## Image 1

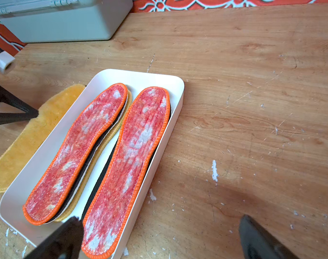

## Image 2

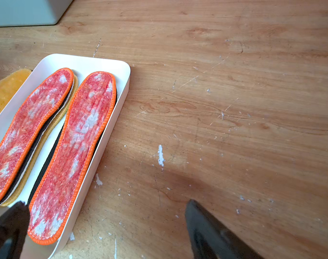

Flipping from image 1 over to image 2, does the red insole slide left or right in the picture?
Left
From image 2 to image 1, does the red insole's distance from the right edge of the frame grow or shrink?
Shrink
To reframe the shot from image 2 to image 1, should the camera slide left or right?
Left
